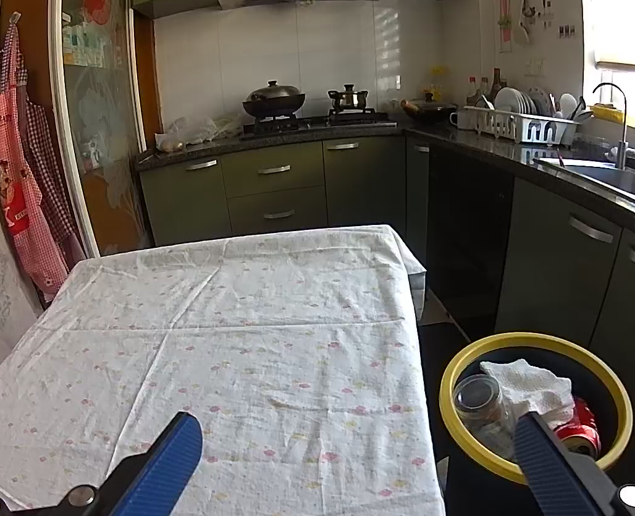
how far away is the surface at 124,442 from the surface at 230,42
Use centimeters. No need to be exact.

215 centimeters

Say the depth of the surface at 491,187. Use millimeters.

1046 millimeters

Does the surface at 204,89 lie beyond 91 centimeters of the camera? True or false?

true

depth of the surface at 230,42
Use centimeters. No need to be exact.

189 centimeters

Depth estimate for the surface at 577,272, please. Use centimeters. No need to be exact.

71 centimeters

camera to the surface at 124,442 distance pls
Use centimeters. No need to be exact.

29 centimeters

